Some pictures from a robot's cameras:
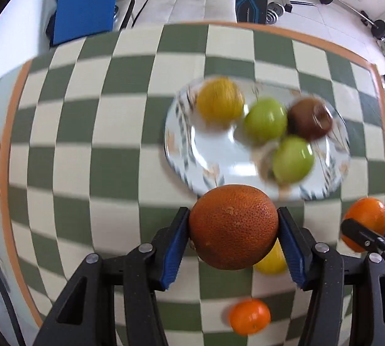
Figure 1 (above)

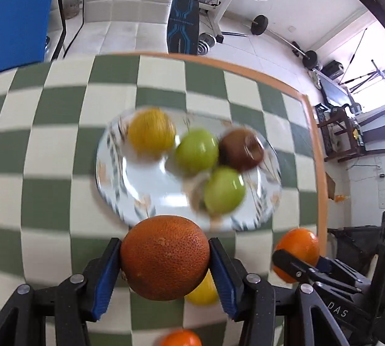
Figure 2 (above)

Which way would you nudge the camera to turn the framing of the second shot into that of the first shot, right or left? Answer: Left
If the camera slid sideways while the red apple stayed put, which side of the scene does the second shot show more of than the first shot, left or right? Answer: Right
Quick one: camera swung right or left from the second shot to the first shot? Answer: Left
